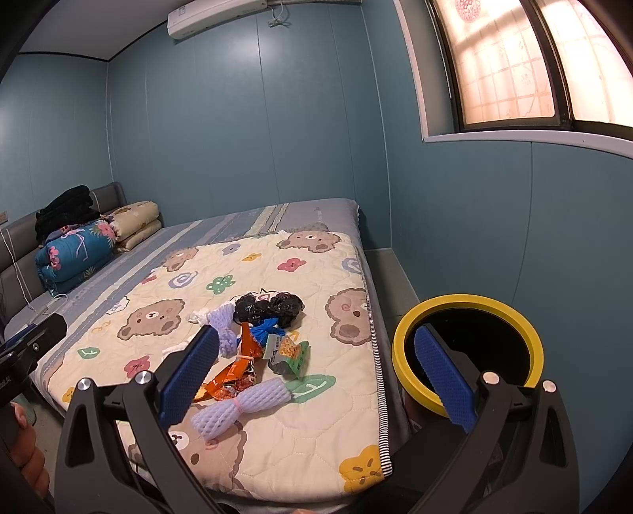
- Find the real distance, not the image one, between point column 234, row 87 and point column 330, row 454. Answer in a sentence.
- The distance is about 84.8 in.
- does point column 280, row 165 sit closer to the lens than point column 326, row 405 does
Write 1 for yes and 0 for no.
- 0
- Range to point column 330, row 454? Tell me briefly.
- 8.3 in.
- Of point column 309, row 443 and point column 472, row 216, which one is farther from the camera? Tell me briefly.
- Point column 472, row 216.
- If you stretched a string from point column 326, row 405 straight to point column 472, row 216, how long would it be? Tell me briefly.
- Somewhere around 25.8 in.
